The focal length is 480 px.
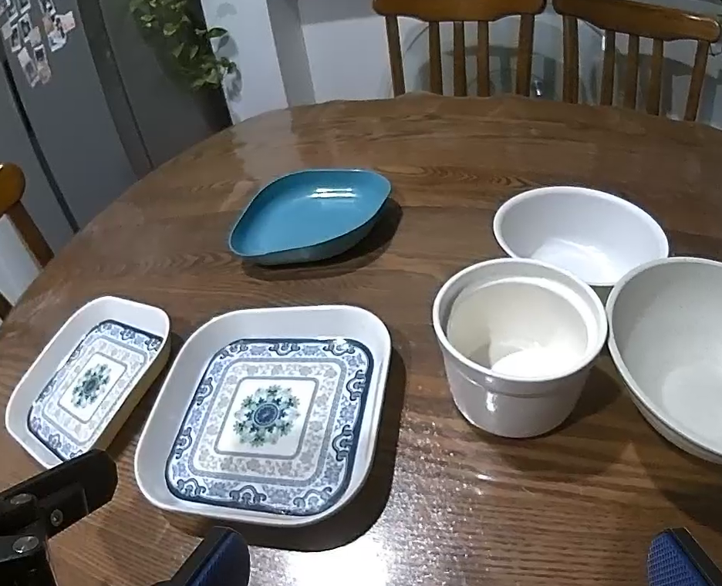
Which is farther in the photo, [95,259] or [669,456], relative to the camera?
[95,259]

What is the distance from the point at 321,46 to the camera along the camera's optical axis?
1.352 metres

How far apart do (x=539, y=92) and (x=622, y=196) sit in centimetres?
94.8

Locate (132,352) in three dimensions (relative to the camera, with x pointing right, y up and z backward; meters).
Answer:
(-0.175, -0.036, -0.331)

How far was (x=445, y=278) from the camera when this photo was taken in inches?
12.61

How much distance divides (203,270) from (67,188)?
118.5cm

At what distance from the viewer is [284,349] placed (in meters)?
0.299

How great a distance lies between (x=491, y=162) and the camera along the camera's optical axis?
1.463 feet

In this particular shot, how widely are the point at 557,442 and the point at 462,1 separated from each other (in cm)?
109.7

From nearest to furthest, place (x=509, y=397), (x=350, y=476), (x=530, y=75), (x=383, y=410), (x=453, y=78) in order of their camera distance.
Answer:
(x=509, y=397) < (x=350, y=476) < (x=383, y=410) < (x=530, y=75) < (x=453, y=78)

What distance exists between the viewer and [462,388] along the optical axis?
0.207 metres

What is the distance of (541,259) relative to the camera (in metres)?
0.310

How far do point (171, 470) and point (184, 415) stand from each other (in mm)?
39

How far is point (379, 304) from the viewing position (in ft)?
1.024

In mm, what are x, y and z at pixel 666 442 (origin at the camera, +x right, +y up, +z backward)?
(153, -71, -194)

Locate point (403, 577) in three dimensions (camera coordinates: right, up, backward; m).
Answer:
(0.015, -0.120, -0.176)

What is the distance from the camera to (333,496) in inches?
8.41

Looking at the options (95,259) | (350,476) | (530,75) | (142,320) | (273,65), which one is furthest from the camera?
(273,65)

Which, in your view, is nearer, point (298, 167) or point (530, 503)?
point (530, 503)

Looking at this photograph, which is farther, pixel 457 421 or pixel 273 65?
pixel 273 65

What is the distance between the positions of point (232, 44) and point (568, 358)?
140.3 centimetres

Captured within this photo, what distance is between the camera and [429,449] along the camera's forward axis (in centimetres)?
22.3

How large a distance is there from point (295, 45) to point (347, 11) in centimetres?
18.4
